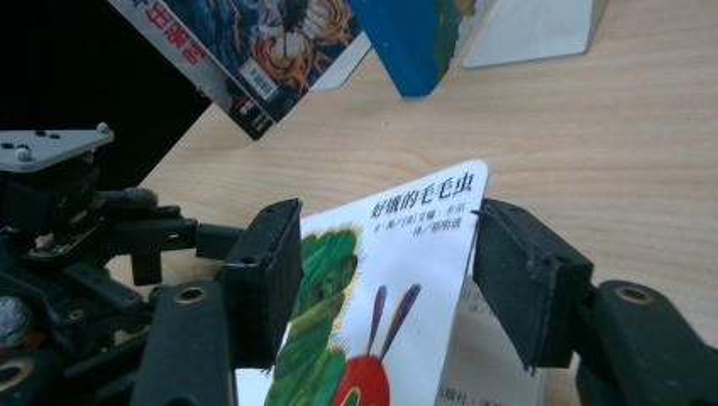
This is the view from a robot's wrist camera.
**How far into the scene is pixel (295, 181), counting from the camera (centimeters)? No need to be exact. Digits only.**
30

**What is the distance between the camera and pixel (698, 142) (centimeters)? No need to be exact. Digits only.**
15

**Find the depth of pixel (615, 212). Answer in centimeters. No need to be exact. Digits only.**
15

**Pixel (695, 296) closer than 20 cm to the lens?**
yes

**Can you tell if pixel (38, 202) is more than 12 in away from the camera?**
no

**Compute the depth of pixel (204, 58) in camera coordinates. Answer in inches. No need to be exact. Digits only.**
14

